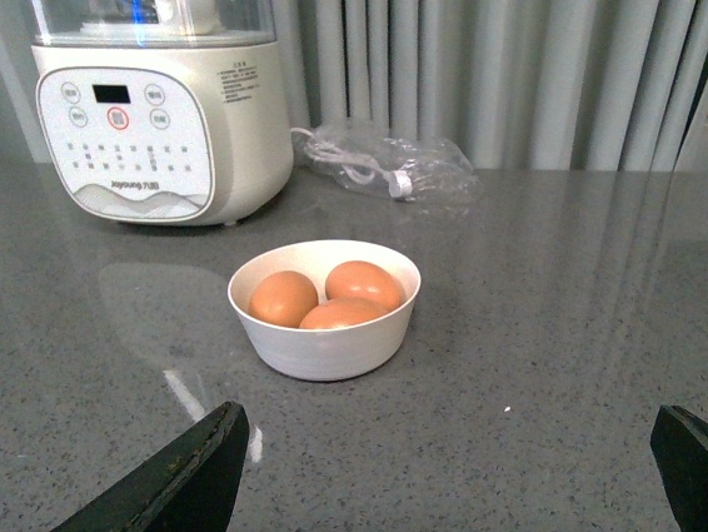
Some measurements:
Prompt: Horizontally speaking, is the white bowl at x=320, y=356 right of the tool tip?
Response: No.

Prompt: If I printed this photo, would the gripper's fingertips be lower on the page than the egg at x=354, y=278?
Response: Yes.

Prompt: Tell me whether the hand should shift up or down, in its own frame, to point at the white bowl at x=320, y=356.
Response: Down.

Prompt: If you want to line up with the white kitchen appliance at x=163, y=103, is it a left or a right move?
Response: Left.

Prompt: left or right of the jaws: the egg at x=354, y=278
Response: Left.

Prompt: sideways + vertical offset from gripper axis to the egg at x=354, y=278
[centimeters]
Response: Left by 3.9 cm / down by 7.8 cm.

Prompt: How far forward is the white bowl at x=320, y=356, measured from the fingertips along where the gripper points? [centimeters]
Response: Approx. 15.0 cm.

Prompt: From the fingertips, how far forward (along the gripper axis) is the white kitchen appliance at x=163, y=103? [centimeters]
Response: Approx. 36.1 cm.

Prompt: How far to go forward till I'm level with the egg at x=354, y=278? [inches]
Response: Approx. 8.5 in.

